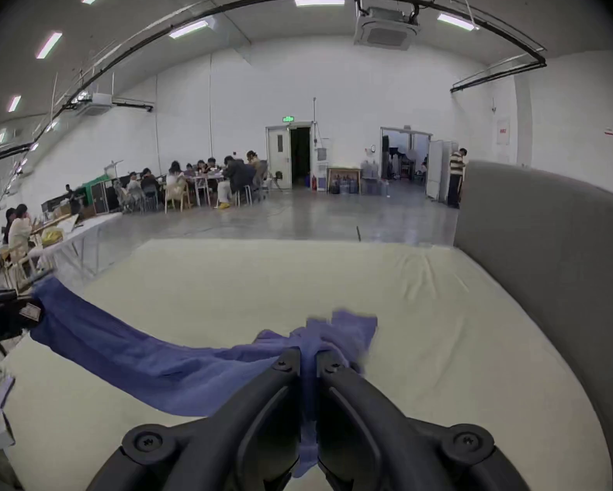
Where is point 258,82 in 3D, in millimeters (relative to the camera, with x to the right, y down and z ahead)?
(-1533, -5261, 5800)

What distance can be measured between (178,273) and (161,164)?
28.035 ft

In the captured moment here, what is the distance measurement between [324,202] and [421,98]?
16.053ft

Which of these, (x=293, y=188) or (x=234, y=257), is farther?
(x=293, y=188)

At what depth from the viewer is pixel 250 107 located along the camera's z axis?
6142 mm

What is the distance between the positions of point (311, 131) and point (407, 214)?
4.08 m

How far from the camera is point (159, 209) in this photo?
5.21m

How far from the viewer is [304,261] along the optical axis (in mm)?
950

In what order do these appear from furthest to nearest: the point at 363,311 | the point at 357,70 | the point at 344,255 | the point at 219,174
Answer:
the point at 357,70 → the point at 219,174 → the point at 344,255 → the point at 363,311

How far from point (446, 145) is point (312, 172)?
13.450 ft

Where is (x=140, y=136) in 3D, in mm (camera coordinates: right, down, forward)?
(-6641, -4546, 6580)

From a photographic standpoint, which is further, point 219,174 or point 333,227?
point 219,174

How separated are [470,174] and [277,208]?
13.012 ft

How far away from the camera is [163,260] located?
3.232 feet

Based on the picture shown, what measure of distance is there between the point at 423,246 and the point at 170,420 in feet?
4.20

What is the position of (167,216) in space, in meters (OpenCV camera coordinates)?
(-3.230, -0.731, 4.468)

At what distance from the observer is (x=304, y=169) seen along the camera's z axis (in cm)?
719.6

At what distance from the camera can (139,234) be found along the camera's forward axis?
10.658ft

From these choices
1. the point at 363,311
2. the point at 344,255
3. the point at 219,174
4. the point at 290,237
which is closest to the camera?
the point at 363,311

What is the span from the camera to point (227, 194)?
4608 millimetres

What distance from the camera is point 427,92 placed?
17.456 ft

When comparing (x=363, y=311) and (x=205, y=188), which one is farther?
(x=205, y=188)

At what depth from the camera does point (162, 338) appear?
1.638 feet
